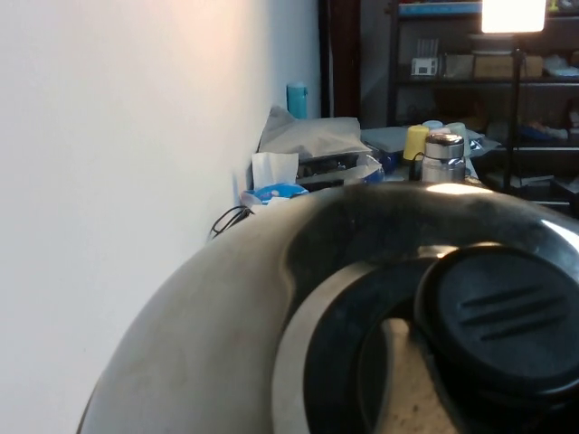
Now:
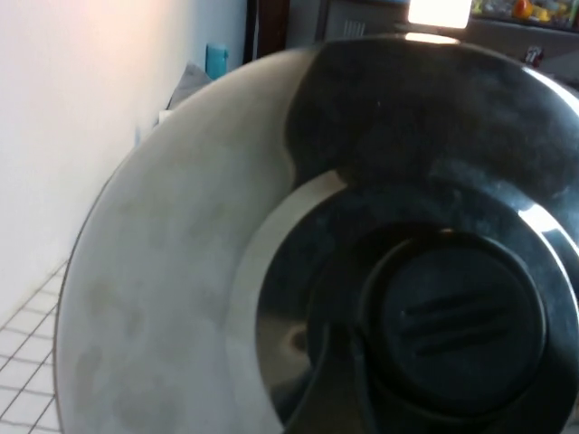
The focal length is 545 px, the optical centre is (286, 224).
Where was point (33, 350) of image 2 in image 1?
hidden
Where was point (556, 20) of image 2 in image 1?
out of view
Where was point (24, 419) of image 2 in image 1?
out of view
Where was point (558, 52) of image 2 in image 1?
out of view
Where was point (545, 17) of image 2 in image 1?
out of view
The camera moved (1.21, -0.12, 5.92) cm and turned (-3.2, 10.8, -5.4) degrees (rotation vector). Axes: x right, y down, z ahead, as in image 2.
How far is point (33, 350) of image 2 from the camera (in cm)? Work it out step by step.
Same point in image 1: hidden, so can't triangulate
Depth ~ 73.6 cm
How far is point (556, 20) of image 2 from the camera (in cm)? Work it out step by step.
Same point in image 1: out of view, so can't triangulate
Depth ~ 234.3 cm
